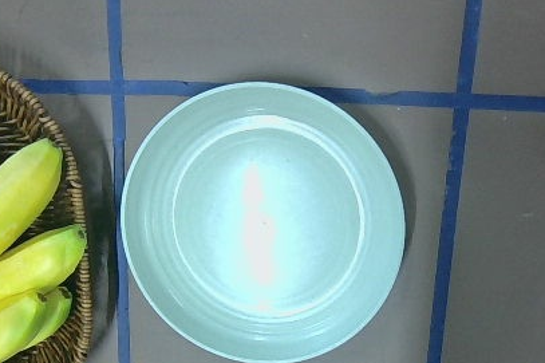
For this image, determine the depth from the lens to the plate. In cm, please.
about 44.4 centimetres
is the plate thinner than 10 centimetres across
no
